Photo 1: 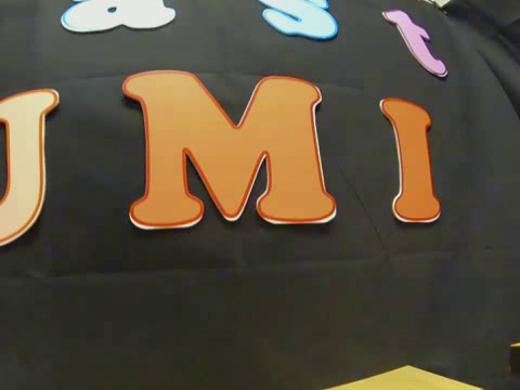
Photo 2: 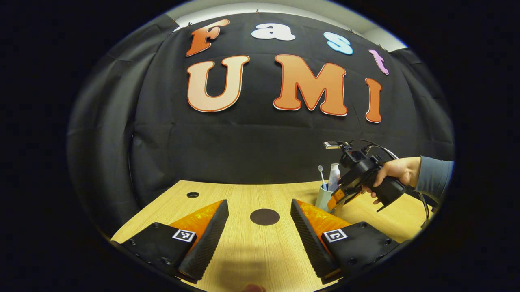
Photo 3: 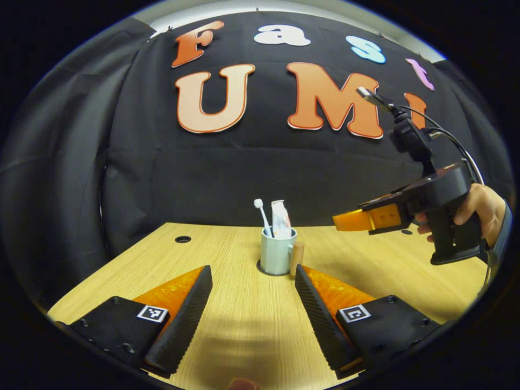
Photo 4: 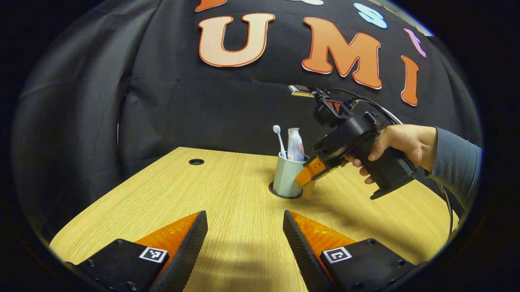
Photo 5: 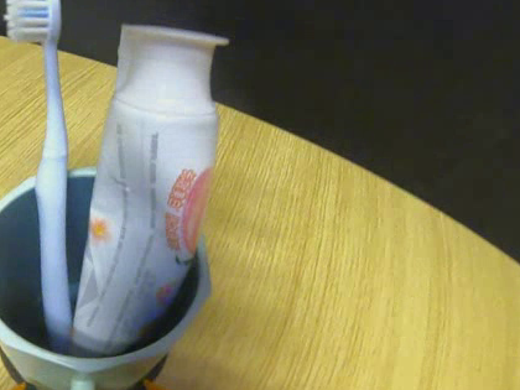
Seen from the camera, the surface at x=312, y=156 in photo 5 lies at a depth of 0.407 metres.
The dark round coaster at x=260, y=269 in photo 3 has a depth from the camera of 0.394 metres.
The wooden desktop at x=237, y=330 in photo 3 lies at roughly 0.203 metres from the camera.
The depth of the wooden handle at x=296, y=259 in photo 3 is 0.326 metres.
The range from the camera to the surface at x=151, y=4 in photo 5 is 0.332 metres.
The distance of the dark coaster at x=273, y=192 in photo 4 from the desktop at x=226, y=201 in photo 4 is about 0.128 metres.
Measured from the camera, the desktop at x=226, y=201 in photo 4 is 0.340 metres away.
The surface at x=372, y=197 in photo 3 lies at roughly 0.628 metres from the camera.
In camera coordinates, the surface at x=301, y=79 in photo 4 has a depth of 0.551 metres.
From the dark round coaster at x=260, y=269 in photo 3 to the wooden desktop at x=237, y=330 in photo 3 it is 0.201 metres.
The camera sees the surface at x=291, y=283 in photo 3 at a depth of 0.340 metres.
